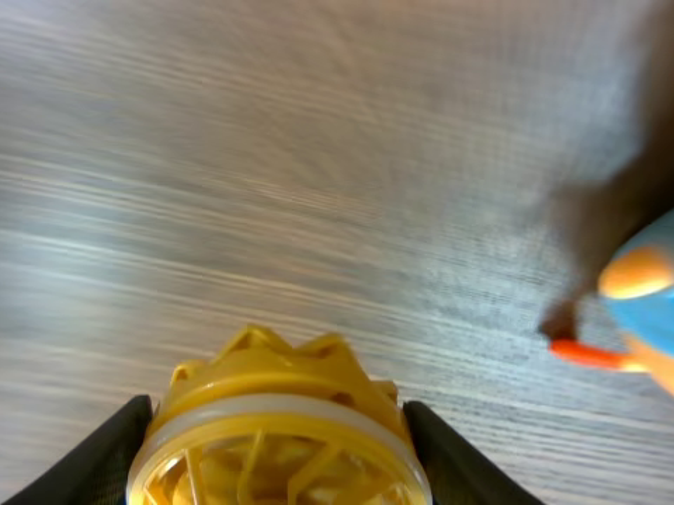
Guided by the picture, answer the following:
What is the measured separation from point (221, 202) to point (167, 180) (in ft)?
0.05

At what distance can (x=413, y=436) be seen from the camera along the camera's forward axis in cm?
8.6

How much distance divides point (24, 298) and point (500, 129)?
0.15m

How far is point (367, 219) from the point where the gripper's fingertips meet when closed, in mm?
60

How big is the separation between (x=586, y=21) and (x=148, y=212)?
0.12 metres

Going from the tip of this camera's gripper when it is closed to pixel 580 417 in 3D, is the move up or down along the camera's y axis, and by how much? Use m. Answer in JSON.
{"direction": "down", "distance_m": 0.027}

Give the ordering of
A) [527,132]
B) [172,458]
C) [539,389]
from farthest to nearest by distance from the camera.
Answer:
[539,389]
[527,132]
[172,458]

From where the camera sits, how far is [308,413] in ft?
0.22

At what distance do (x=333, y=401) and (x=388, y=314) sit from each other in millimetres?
75

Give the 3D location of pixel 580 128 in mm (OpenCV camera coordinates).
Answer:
(61, -31, 122)

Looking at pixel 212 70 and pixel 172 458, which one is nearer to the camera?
pixel 172 458

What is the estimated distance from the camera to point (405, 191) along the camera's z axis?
0.13 m

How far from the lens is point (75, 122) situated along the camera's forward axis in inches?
4.35

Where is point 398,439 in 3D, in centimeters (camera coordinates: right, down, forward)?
(1.0, 3.1, 7.7)

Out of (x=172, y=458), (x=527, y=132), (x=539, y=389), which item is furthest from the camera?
(x=539, y=389)

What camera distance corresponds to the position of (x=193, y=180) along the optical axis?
4.77 inches

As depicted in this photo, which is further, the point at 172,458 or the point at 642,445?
the point at 642,445

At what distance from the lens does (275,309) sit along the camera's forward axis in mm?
146

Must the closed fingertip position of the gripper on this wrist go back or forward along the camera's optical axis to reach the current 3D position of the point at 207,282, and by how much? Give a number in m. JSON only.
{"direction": "forward", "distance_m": 0.045}

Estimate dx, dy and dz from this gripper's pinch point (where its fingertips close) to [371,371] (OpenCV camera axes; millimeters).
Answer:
(22, 7, 68)

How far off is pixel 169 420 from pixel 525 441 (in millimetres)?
161

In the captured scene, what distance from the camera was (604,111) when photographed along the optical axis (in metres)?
0.12

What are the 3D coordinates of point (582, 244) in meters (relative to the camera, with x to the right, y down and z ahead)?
(0.071, -0.002, 0.140)

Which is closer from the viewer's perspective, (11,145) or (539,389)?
(11,145)

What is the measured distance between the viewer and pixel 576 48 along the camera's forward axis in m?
0.11

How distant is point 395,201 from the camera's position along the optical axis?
129 millimetres

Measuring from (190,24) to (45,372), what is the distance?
133 millimetres
